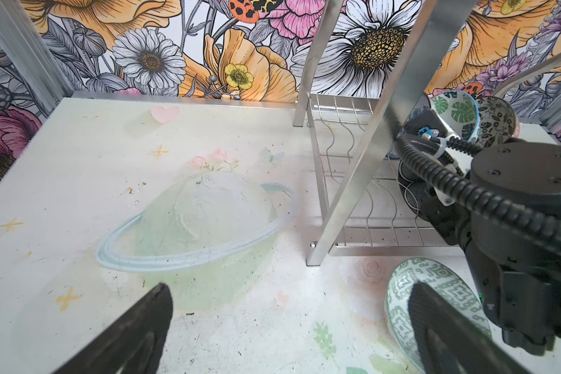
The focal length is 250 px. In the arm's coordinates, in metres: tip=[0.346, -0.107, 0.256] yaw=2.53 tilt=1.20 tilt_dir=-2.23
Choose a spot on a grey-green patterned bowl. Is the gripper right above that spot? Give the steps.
Grey-green patterned bowl: pixel (416, 269)
Where the gripper would land: (260, 363)
Offset right in the picture: about 0.194 m
Offset up in the picture: about 0.087 m
Picture right, in the arm's axes = (cos(yaw), sin(yaw)) = (cos(2.53), sin(2.53)) = (-0.819, 0.574)
Picture up, in the arm's axes = (-sin(yaw), cos(yaw)) = (-0.574, -0.819)
Move = offset right * picture right + offset up * picture up = 0.194 * (-0.819, 0.574) + 0.087 * (-0.574, -0.819) = (-0.209, 0.040) m
Target = tip + move = (0.346, -0.107) + (-0.209, 0.040) = (0.137, -0.067) m
Length of the move = sqrt((-0.209)^2 + 0.040^2) = 0.213 m
Lined up (within 0.02 m)? 0.213 >= 0.02, so no
